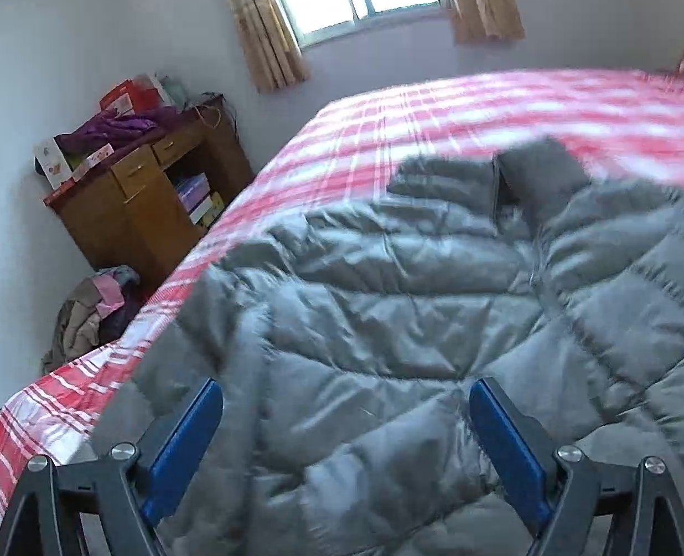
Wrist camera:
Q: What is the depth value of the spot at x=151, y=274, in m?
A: 1.391 metres
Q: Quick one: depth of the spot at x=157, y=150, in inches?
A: 53.3 inches
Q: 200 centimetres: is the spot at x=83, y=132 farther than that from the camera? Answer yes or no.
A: no
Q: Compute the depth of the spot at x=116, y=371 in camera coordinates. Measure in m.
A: 0.287 metres
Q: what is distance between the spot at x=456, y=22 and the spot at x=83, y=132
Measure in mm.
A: 1925 millimetres
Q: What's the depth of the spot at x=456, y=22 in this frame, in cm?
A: 137.6 centimetres
